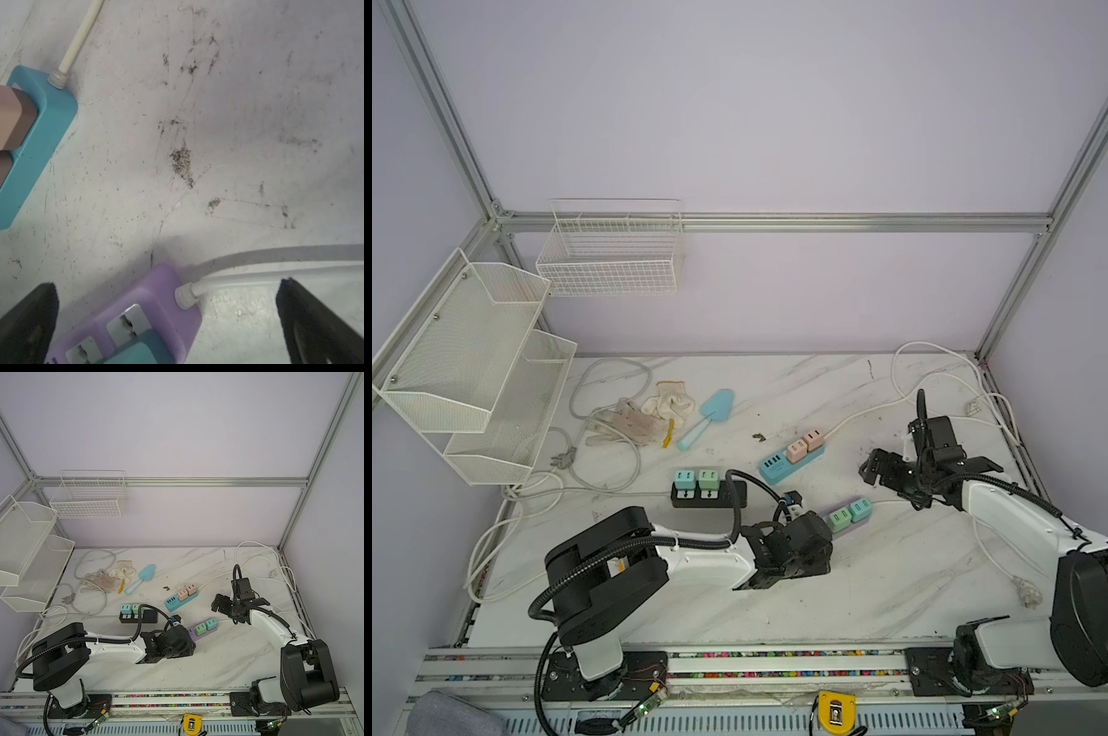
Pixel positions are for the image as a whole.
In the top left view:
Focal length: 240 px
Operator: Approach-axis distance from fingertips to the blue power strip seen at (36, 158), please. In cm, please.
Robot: 12.6
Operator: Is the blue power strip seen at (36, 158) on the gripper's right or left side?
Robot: left
